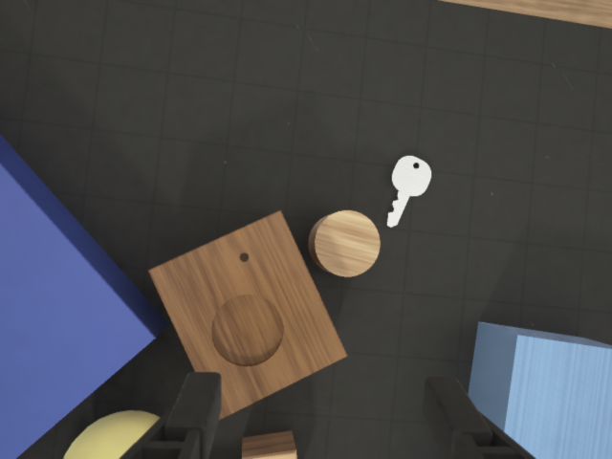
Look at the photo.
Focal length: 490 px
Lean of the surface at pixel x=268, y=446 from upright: 0 degrees
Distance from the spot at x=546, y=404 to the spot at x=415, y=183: 14.0 cm
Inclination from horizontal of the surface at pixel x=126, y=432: 63 degrees
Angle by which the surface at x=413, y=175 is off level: 0 degrees
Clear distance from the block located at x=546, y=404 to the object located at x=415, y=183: 7.9 cm
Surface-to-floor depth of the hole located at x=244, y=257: 0.4 cm
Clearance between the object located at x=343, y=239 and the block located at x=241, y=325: 0.9 cm
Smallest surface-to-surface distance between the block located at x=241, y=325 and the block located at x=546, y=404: 9.0 cm
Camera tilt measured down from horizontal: 83 degrees
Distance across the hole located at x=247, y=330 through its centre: 3.5 cm
